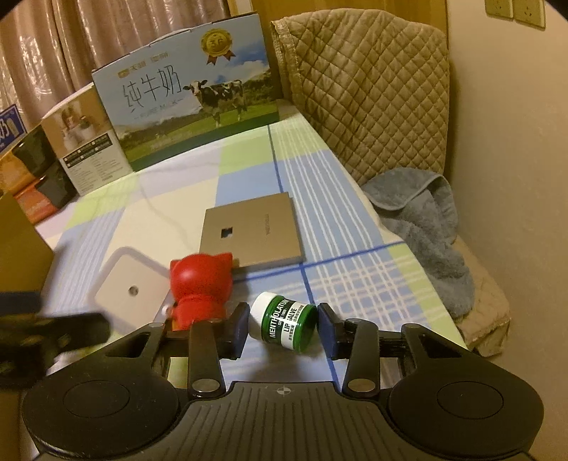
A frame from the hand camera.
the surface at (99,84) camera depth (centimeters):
27.9
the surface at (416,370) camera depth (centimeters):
5.9
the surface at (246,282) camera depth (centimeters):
21.2
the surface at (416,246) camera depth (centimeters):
49.8
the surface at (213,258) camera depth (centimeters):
19.1
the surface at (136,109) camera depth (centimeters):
33.3
